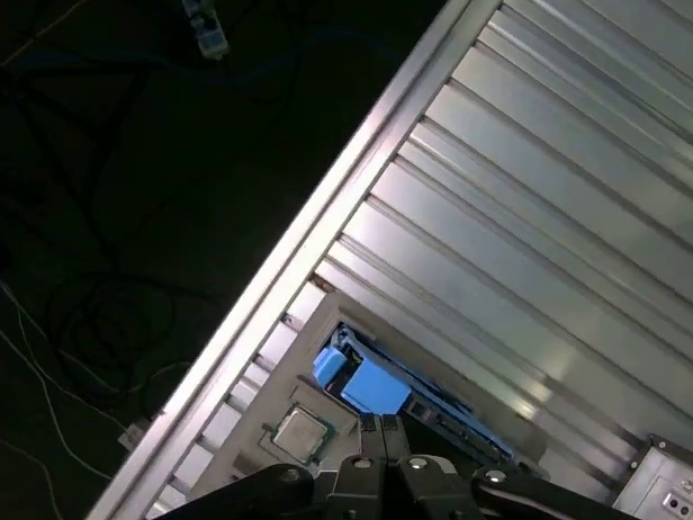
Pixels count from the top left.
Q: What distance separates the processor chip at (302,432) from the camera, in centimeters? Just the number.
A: 33.9
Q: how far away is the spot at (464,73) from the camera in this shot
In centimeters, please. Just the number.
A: 37.2
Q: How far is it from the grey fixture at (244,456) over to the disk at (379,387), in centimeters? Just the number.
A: 19.6
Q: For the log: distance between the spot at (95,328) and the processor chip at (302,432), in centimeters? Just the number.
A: 106.1
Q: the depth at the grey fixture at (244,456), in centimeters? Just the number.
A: 34.6
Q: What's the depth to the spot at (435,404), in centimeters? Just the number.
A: 22.4
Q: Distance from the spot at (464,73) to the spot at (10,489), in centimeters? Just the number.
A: 149.4
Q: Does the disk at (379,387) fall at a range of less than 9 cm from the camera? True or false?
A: False.
